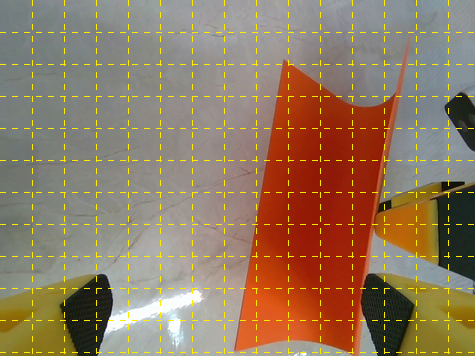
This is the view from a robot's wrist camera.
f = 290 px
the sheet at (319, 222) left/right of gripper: right
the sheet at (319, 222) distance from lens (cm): 21
